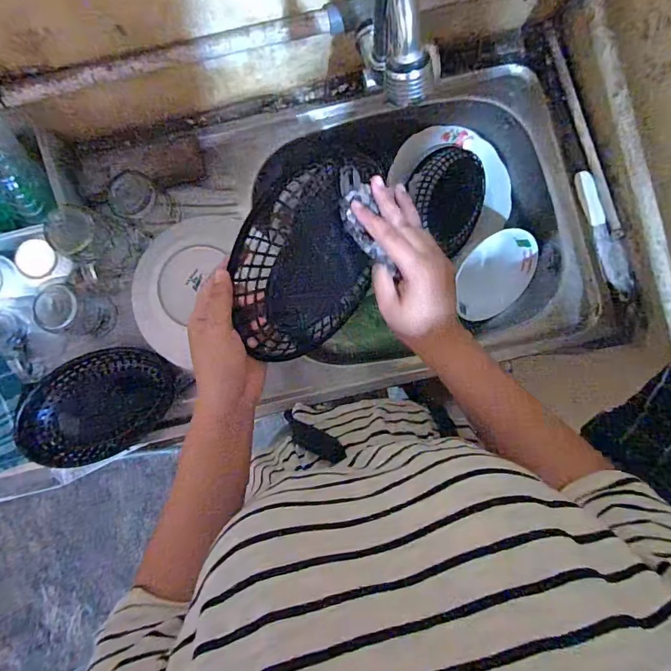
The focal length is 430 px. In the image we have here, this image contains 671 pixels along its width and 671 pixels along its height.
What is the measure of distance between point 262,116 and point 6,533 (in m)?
1.395

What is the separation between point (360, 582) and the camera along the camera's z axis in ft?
0.794

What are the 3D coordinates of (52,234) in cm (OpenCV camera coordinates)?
(-33.6, -12.0, 51.3)

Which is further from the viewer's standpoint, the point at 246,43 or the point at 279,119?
the point at 279,119

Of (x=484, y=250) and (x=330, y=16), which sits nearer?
(x=330, y=16)

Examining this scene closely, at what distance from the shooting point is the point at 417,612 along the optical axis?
0.735ft

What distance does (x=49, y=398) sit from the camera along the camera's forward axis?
593 millimetres

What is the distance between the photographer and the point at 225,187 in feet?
2.132

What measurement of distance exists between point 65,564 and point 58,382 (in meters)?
1.029

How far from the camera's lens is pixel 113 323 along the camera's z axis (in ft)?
2.061

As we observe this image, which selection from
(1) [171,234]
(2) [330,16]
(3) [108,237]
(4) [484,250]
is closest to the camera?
(2) [330,16]

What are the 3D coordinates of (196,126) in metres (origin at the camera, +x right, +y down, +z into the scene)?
(-0.199, -0.298, 0.618)

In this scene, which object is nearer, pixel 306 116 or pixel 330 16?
pixel 330 16

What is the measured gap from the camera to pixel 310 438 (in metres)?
0.465

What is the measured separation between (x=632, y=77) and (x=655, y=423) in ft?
1.332

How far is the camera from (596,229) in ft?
1.974

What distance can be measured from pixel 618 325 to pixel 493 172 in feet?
0.996

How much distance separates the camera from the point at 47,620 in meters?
1.264

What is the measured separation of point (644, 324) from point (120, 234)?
724mm

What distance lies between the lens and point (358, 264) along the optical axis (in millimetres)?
405

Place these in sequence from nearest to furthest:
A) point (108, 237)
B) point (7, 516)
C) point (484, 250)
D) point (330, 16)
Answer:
point (330, 16) → point (108, 237) → point (484, 250) → point (7, 516)

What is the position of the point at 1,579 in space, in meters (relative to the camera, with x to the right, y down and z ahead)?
(-0.990, 0.724, 1.269)

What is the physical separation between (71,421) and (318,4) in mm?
617
